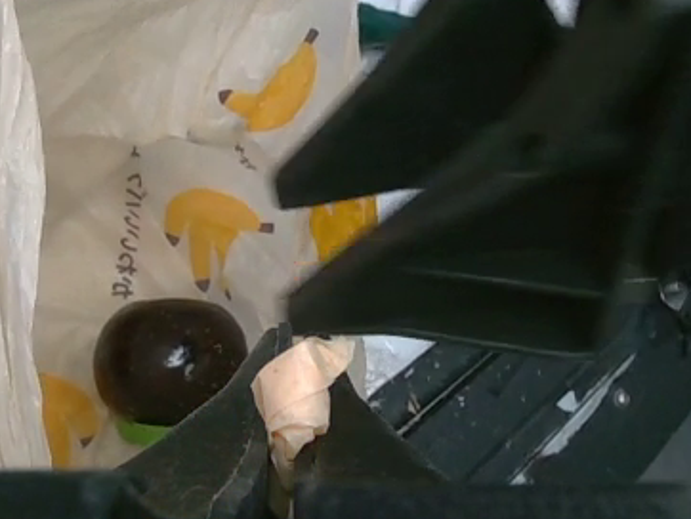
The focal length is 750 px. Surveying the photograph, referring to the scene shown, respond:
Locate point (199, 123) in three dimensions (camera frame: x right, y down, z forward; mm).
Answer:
(-57, -53, 288)

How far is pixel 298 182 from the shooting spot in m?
0.221

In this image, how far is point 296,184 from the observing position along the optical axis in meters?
0.221

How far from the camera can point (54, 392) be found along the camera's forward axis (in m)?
0.330

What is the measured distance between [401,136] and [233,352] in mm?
128

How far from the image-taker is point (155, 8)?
24.7 cm

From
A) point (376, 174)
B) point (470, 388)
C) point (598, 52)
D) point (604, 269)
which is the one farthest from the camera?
point (470, 388)

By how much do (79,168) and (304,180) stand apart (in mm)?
180

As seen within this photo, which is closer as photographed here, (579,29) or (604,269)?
(579,29)

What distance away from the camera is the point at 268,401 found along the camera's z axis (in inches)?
4.18

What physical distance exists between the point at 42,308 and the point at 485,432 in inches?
10.11

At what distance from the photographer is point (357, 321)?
190mm

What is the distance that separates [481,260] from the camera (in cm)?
17.6

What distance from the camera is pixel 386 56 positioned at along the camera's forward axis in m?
0.204

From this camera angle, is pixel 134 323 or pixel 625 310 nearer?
pixel 625 310

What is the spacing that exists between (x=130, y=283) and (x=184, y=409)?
3.47 inches

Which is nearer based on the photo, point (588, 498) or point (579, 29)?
point (588, 498)

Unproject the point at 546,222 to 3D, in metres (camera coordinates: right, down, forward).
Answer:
(0.045, -0.008, 0.169)

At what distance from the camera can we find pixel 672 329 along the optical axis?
534mm

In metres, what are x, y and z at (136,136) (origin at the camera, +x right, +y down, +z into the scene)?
(-0.082, -0.048, 0.290)

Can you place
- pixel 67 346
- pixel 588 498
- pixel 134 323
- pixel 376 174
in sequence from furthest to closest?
pixel 67 346, pixel 134 323, pixel 376 174, pixel 588 498

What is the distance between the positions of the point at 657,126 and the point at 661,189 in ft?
0.053

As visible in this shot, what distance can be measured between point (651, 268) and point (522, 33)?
0.233ft
